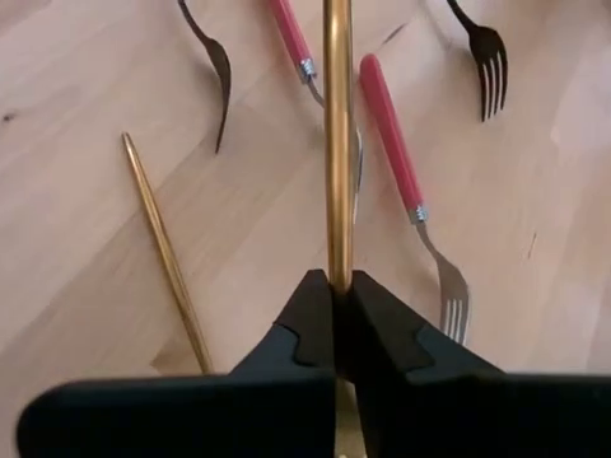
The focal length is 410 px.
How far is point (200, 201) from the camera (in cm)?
19.8
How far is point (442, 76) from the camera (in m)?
0.288
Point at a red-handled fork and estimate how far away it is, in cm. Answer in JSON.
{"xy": [374, 87], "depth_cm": 24.5}
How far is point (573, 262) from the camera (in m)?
0.296
